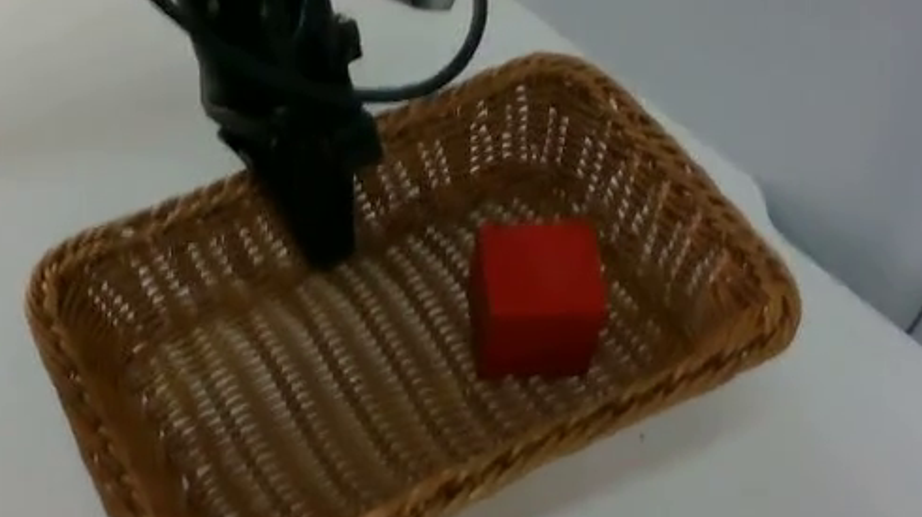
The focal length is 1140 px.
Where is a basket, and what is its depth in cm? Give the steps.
Position in the image: (279, 418)
Opposite edges: (90, 469), (690, 159)
Size in pixels = √((690 - 90)² + (469 - 159)²) = 675 px
Real size ≈ 33.9 cm
Depth = focal length · real size / size in pixels = 1140 · 33.9 / 675 = 57.3 cm
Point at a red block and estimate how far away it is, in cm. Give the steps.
Position in the image: (539, 296)
Opposite edges: (534, 224), (541, 374)
Size in pixels = √((541 - 534)² + (374 - 224)²) = 150 px
Real size ≈ 7.7 cm
Depth = focal length · real size / size in pixels = 1140 · 7.7 / 150 = 58.5 cm
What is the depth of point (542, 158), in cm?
67.1
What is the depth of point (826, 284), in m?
0.73
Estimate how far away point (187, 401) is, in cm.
58.6
